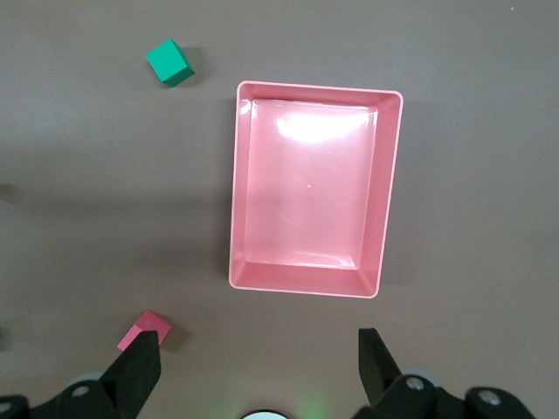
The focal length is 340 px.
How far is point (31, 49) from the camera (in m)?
0.581
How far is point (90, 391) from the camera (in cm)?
10.3
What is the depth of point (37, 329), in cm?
68.9
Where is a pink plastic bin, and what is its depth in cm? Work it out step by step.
Location: (315, 146)
Edges: (306, 292), (320, 87)
Apparent size = sqrt((320 - 306)**2 + (292 - 87)**2) = 205 px
Physical size ~ 32.7 cm
Distance = focal length * physical size / apparent size = 340 * 32.7 / 205 = 54.2 cm
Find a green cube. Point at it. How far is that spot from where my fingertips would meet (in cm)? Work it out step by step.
Where the fingertips would meet: at (259, 333), depth ~ 16.4 cm
Green cube: at (171, 65), depth ~ 53.5 cm
Forward = object depth - fingertip depth = 53.5 - 16.4 = 37.1 cm
Right of the fingertips ~ -16.4 cm
Down from the fingertips ~ -29.1 cm
Total distance = sqrt(forward**2 + right**2 + down**2) = sqrt(37.1**2 + (-16.4)**2 + (-29.1)**2) = 49.9 cm
